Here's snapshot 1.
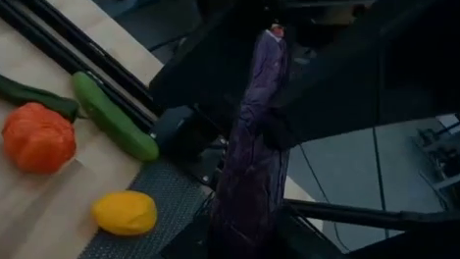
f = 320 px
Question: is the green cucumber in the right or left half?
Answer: Left.

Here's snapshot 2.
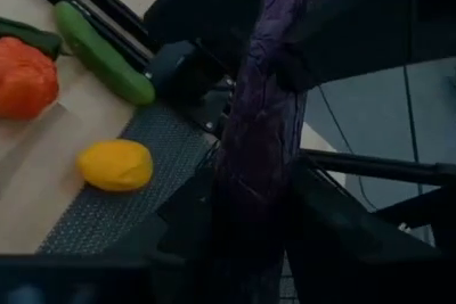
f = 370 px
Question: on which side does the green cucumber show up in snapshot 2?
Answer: Left.

